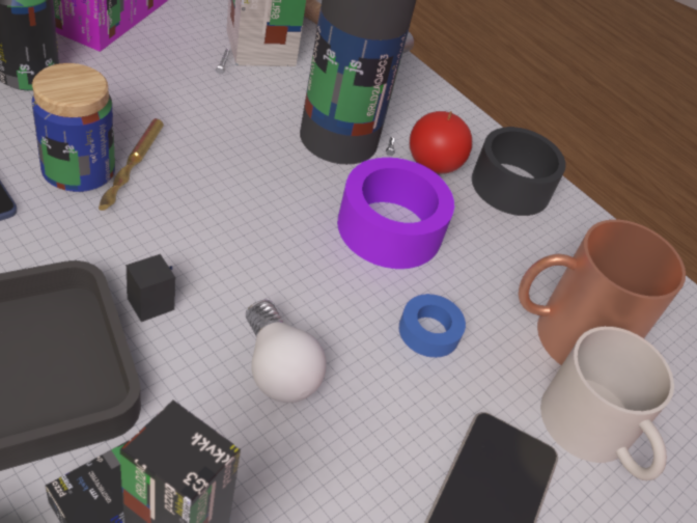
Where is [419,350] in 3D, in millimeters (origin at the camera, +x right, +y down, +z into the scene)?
(63, 78, 699)

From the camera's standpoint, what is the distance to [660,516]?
0.63 metres

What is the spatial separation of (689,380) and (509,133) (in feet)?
1.05

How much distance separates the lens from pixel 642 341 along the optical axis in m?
0.66

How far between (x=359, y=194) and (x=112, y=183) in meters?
0.24

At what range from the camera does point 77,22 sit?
0.89m

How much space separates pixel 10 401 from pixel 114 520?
0.449 feet

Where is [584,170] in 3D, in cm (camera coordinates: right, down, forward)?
(61.7, -23.8, 205.5)

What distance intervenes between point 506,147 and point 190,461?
603 millimetres

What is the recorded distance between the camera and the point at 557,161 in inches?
33.59

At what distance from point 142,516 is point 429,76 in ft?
2.34

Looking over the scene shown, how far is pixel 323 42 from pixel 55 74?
24.3 centimetres

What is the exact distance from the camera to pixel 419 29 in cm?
237.2

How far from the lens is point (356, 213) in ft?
2.43

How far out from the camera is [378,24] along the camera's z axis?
28.78 inches

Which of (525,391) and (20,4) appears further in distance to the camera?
(20,4)

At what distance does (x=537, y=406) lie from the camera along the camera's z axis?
0.69m

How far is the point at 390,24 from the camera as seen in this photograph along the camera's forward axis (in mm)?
735

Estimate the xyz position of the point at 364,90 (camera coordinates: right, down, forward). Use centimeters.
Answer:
(1.6, -16.8, 78.6)
